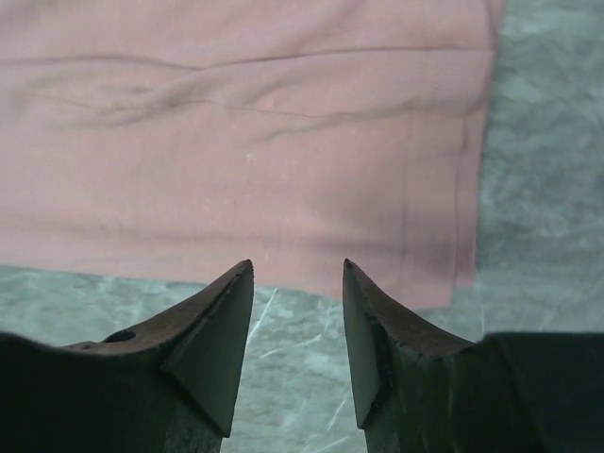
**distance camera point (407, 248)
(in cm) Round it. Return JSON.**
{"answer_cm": 21}

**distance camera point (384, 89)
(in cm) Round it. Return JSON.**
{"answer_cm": 19}

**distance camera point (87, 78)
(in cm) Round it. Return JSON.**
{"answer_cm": 21}

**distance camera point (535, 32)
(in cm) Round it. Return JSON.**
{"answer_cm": 17}

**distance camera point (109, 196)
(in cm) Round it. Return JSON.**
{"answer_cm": 23}

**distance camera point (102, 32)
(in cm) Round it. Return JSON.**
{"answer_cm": 20}

